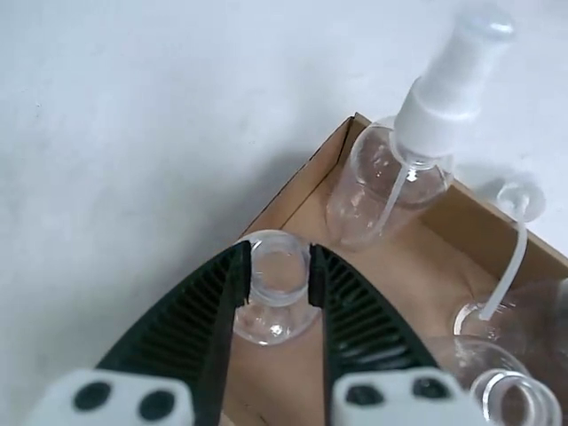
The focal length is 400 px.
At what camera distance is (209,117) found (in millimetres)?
282

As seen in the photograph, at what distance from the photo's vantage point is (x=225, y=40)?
308 millimetres

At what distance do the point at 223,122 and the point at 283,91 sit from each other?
0.05 m

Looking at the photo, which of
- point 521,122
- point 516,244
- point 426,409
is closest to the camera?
point 426,409

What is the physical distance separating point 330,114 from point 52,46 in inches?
8.47

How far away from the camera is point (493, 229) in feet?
0.67

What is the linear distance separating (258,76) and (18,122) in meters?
0.17

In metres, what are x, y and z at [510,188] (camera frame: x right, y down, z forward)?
(0.151, -0.013, 0.264)

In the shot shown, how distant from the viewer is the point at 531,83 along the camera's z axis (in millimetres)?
298

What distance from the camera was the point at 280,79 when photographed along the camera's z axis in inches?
11.61

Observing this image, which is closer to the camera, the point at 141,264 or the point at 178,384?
the point at 178,384

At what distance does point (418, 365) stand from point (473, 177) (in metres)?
0.21

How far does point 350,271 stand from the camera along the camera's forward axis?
0.12 m

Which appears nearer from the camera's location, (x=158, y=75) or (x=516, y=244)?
(x=516, y=244)

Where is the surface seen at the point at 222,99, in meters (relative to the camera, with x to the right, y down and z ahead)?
(-0.041, -0.077, 0.288)

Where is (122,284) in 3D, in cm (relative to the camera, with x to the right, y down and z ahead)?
(-9.3, 4.5, 23.9)

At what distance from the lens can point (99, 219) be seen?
0.834 ft

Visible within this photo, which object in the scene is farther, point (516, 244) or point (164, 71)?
point (164, 71)

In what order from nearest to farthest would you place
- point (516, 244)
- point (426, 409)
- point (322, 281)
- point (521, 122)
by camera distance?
point (426, 409)
point (322, 281)
point (516, 244)
point (521, 122)

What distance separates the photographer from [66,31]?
1.017 ft

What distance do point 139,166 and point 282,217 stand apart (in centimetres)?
10.5

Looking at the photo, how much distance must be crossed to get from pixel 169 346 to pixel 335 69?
25.6 centimetres

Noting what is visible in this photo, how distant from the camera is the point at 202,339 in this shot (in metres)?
0.10
